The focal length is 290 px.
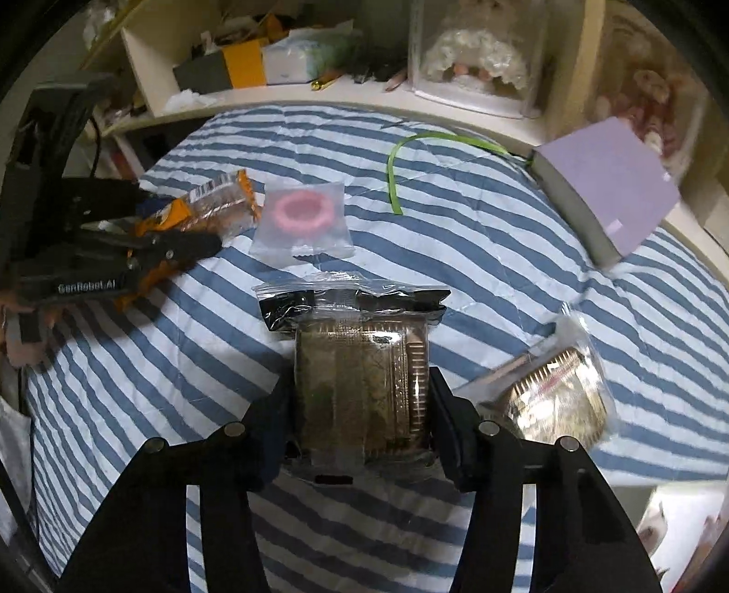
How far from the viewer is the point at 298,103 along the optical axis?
270 millimetres

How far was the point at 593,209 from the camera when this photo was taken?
5.29 inches

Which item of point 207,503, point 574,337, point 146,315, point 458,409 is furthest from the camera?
point 146,315

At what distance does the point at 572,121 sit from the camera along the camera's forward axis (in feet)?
0.530

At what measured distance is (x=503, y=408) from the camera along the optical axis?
0.312 feet

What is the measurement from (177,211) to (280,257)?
0.082m

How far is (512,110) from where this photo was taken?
23.0cm

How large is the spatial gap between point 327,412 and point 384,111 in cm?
27.7

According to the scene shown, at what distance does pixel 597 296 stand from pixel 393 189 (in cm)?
15.1

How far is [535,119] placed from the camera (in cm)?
22.6

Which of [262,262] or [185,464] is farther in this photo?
[262,262]

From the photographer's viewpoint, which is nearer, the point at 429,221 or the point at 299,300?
the point at 299,300

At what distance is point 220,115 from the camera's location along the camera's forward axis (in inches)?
11.27

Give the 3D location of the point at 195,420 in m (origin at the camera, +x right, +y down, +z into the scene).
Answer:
(-0.088, 0.065, 0.120)

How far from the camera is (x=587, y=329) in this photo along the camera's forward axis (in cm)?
12.3

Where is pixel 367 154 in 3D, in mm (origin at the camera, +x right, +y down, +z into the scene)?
(3, -107, 197)

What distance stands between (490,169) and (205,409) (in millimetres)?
237

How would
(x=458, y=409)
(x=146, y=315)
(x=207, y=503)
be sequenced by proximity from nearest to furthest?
(x=207, y=503)
(x=458, y=409)
(x=146, y=315)

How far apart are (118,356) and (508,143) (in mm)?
353

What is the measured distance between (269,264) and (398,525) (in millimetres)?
153

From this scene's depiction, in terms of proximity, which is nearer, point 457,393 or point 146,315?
point 457,393

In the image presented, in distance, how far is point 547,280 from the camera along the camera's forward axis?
14.1 centimetres

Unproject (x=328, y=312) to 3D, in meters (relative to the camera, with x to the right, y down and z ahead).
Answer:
(-0.014, 0.006, 0.110)
